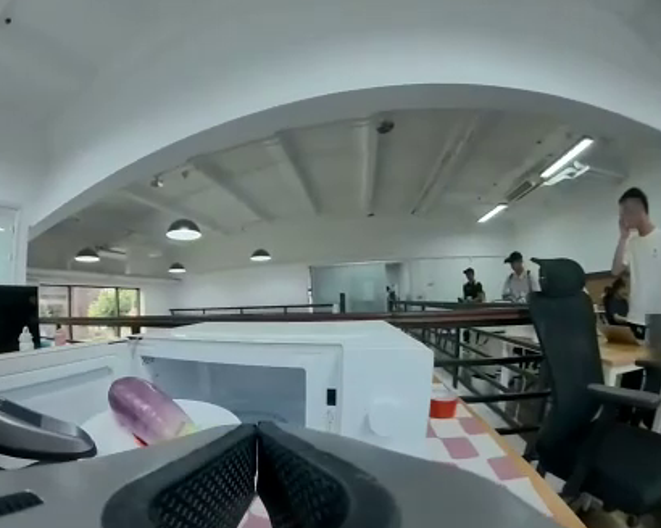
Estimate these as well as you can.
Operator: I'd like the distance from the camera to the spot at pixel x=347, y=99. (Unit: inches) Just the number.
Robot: 52.4
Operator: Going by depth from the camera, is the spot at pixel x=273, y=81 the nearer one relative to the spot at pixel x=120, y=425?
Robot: nope
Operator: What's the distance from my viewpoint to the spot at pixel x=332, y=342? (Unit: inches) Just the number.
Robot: 11.4
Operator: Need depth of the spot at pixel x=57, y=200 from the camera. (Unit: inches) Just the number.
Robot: 59.6
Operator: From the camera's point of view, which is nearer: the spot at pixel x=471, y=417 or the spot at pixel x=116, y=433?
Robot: spot at pixel x=116, y=433
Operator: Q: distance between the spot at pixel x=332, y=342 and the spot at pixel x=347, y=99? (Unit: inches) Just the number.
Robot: 58.2
